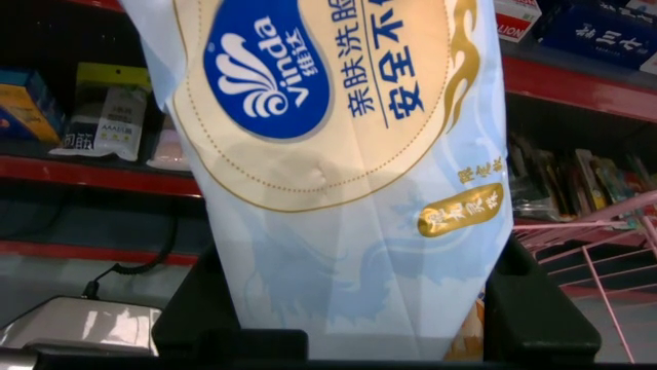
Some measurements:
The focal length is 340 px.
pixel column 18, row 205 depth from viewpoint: 38.0 in.
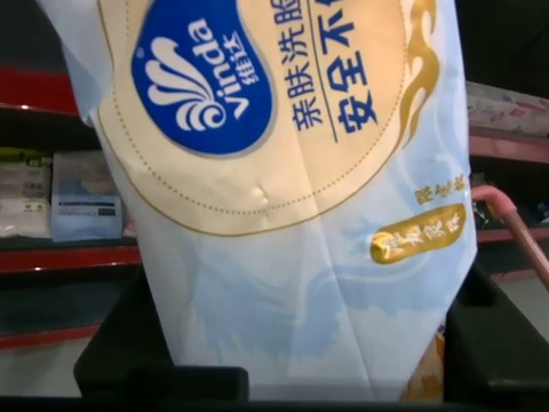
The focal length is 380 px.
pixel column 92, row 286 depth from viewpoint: 40.0 in.
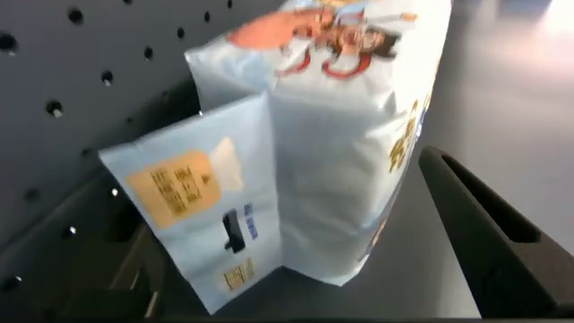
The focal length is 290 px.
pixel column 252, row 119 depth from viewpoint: 3.3 in.
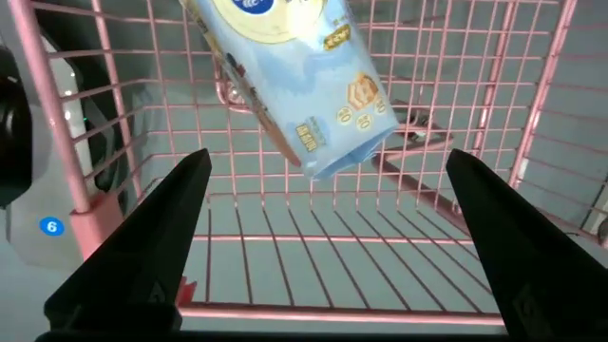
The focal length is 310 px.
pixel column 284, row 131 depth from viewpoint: 6.9 in.
